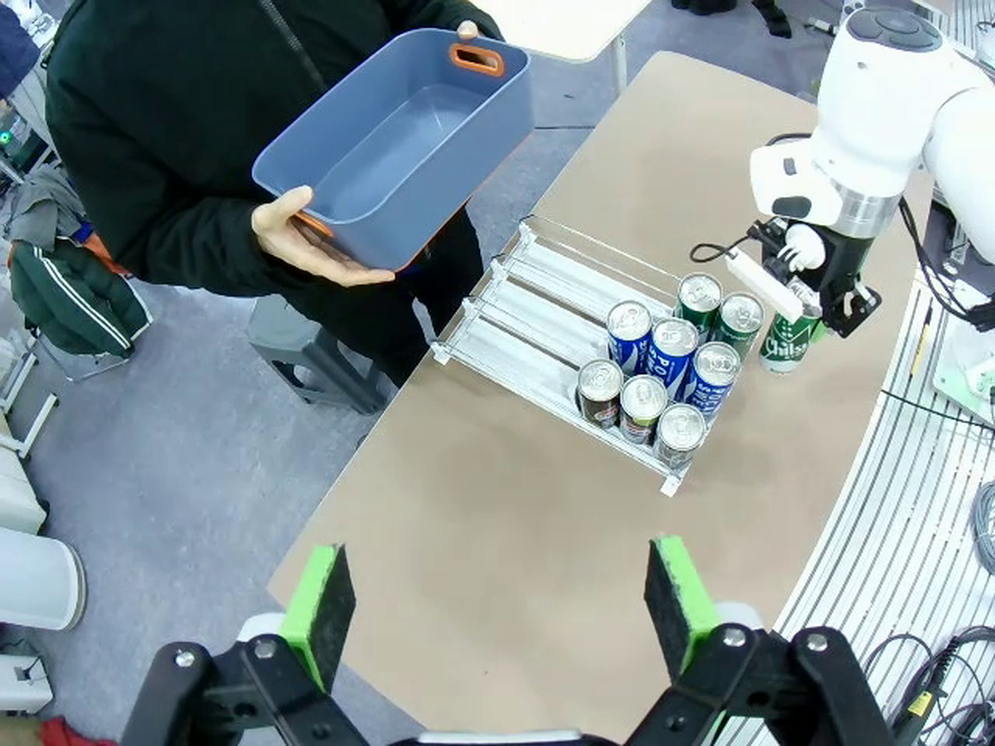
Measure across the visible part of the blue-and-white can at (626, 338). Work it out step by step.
Real span ≈ 4.5 cm
Edges: (608, 338), (649, 338)
Apparent span = 649 − 608 = 41 px
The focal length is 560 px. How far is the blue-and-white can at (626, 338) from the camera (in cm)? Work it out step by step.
Distance = focal length × real span ÷ apparent span = 560 × 4.5 ÷ 41 = 61.5 cm
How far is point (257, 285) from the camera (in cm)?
58.0
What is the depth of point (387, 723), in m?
1.38
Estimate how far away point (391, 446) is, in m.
0.76
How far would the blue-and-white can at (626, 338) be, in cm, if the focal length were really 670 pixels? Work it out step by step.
Distance = focal length × real span ÷ apparent span = 670 × 4.5 ÷ 41 = 73.5 cm
